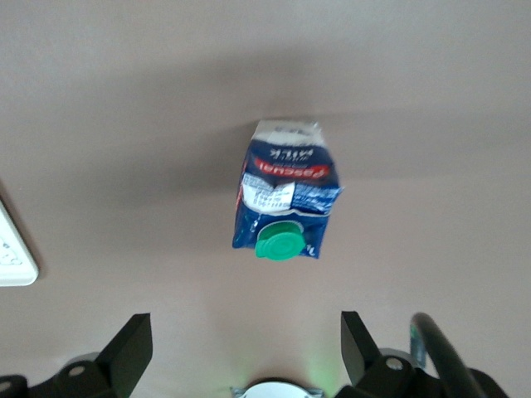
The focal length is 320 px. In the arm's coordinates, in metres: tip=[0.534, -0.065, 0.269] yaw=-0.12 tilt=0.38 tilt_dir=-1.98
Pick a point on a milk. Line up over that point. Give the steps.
Milk: at (283, 197)
Spot straight below the gripper: (261, 245)
Error right in the picture ≈ 0.014 m
Error up in the picture ≈ 0.034 m
Picture right, in the arm's axes = (cos(yaw), sin(yaw)) = (cos(-0.12), sin(-0.12)) = (0.993, -0.120)
Picture up, in the arm's axes = (-sin(yaw), cos(yaw)) = (0.120, 0.993)
Move = error right * picture right + error up * picture up = 0.014 * (0.993, -0.120) + 0.034 * (0.120, 0.993) = (0.018, 0.032) m
New position = tip + move = (0.534, -0.065) + (0.018, 0.032) = (0.552, -0.033) m
Distance to move = sqrt(0.018^2 + 0.032^2) = 0.037 m
Lined up before the move (within 0.02 m)? 0.037 >= 0.02, so no
